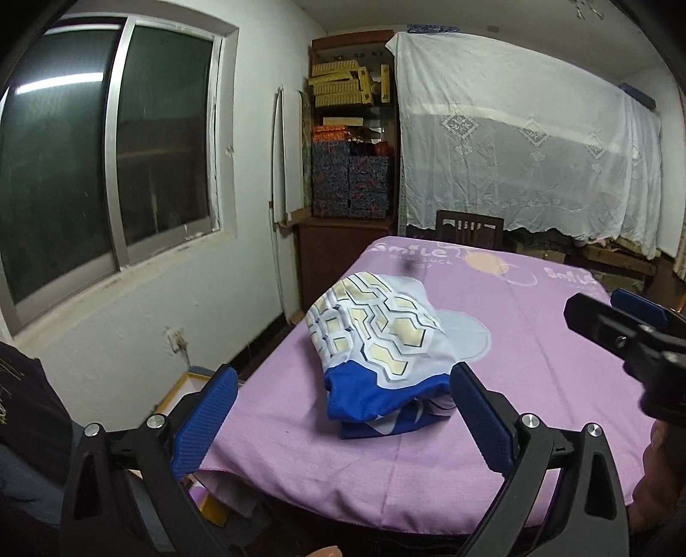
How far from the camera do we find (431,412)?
10.13 inches

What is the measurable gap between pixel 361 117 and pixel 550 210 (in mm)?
1383

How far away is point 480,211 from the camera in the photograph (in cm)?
124.0

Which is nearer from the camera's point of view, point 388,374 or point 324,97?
point 388,374

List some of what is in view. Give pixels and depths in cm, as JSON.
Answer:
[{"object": "folded garment", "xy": [377, 343], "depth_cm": 30.0}, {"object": "purple bedsheet", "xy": [536, 343], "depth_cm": 37.6}]

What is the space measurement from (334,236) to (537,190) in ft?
4.12

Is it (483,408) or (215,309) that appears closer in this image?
(483,408)

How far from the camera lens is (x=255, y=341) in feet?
4.90

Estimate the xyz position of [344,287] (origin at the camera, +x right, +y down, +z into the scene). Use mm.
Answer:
(0, -5, 372)

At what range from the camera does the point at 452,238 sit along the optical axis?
1.30 meters

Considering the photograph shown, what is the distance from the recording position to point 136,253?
2.708 ft

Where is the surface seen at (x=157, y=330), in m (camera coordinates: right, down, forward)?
(-0.759, 0.159, 0.867)

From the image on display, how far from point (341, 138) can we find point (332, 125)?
0.12 m

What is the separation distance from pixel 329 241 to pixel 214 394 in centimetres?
160.2

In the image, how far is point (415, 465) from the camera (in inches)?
8.39

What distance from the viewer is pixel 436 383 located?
231 millimetres

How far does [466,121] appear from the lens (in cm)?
105.5

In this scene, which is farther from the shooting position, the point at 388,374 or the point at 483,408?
the point at 388,374
